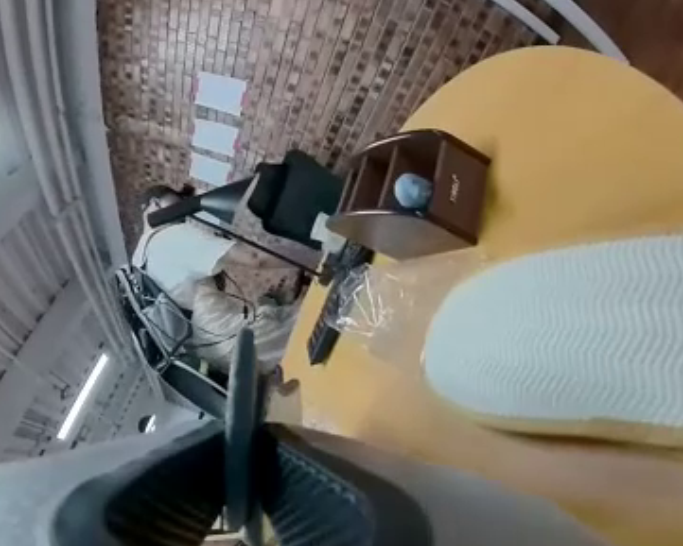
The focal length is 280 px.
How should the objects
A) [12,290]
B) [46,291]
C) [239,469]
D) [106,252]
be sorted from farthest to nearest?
[106,252] > [46,291] > [12,290] > [239,469]

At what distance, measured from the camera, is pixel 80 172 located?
1.62 metres

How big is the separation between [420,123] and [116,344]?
179.05 inches

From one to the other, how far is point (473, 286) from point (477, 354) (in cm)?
5.0

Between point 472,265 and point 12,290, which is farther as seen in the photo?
point 12,290

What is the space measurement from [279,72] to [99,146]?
4.933ft

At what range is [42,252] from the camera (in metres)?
1.71

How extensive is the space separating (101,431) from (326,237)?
5.13 metres

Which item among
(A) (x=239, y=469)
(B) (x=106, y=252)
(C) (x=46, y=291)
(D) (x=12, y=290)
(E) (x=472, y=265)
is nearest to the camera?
(A) (x=239, y=469)

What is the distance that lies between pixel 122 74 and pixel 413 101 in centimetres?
173.3

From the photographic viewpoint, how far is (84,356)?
2.86 m

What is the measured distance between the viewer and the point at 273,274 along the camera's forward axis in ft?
8.19

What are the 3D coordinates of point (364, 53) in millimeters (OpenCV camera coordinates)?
(175, -1070, 1264)

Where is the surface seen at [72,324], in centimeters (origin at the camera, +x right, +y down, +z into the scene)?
(-273.9, 54.3, 207.4)

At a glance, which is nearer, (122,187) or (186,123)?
(186,123)

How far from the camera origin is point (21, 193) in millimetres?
1119

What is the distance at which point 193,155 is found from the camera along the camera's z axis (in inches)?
65.85

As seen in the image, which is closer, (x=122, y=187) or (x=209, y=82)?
(x=209, y=82)

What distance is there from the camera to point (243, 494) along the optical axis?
3.15 inches

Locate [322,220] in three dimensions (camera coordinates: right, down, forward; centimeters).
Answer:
(-4.4, -13.1, 71.3)

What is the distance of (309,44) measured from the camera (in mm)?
1227

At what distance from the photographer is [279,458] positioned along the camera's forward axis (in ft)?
0.28

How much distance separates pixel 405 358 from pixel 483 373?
0.454 feet
